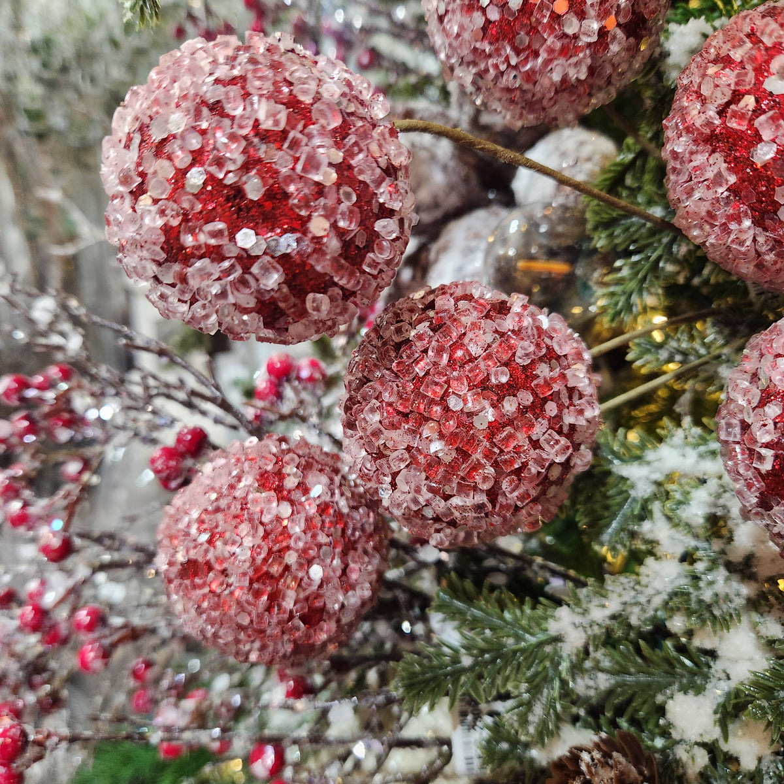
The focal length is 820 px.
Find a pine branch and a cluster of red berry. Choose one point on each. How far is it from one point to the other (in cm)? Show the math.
Pine branch: at (489, 653), depth ≈ 21.7 cm
Cluster of red berry: at (179, 458), depth ≈ 25.9 cm
Difference in the image plane ≈ 10.5 cm
Depth difference = 25.9 − 21.7 = 4.2 cm
Distance = √(difference in the image plane² + depth difference²) = √(10.5² + 4.2²) = 11.3 cm
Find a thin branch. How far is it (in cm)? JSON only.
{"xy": [534, 167], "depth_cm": 18.0}
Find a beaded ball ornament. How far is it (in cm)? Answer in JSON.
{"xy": [256, 191], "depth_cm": 15.0}
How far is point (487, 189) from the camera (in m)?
0.33
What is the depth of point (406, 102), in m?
0.32
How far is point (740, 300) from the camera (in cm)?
22.5
